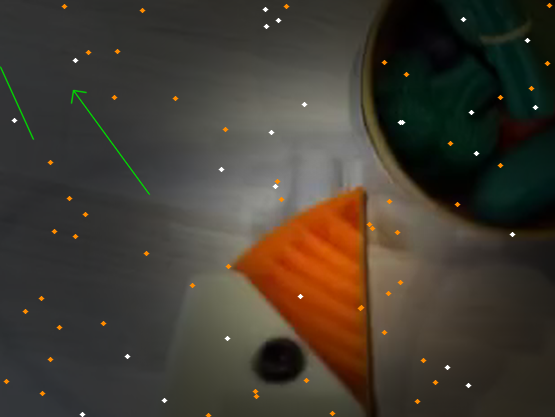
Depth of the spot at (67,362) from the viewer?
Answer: 36.6cm.
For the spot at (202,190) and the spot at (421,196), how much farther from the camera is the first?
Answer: 7.8cm.
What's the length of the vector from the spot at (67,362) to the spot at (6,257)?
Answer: 6.5cm.
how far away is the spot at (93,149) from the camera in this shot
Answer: 37.6cm.
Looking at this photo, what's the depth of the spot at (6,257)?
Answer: 37.1cm.
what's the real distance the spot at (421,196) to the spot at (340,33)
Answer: 13.2cm.
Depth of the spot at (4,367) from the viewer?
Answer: 36.7cm.
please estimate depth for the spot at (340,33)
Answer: 38.2cm.
